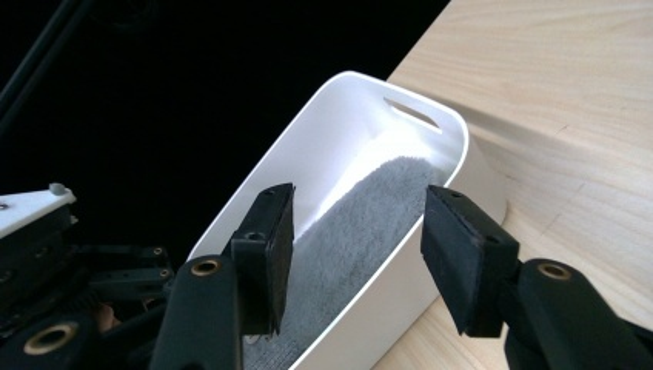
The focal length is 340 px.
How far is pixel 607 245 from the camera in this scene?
0.202 m

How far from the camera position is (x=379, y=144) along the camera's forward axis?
14.89 inches

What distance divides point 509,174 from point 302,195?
206 mm

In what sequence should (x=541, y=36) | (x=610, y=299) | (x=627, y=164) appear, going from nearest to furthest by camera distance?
(x=610, y=299) < (x=627, y=164) < (x=541, y=36)

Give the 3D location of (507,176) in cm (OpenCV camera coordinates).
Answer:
(14.5, -0.7, 26.6)

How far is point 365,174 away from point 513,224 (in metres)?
0.168

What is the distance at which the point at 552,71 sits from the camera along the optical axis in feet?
0.929

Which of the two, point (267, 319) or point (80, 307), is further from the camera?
point (80, 307)

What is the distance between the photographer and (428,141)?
1.006 ft

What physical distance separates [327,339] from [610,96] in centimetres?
26.2

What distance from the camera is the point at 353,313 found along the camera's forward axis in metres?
0.194

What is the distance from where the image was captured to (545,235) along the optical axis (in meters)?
0.227

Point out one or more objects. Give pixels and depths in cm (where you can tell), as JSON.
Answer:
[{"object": "grey cloth", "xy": [362, 224]}, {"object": "bin", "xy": [379, 127], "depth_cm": 36.3}]

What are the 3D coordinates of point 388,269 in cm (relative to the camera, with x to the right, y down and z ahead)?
(3.5, 4.7, 18.9)

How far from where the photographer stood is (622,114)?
23.0cm

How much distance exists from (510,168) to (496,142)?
0.031 m

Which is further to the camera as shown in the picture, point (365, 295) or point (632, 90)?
point (632, 90)

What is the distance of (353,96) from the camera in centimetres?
33.2
